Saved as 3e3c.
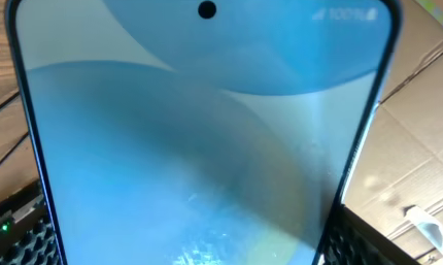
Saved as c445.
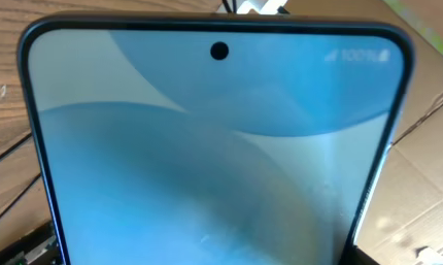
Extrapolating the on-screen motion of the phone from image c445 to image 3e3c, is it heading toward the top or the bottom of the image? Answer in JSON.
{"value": "the top"}
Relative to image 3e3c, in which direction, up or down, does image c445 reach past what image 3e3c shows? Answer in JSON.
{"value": "up"}
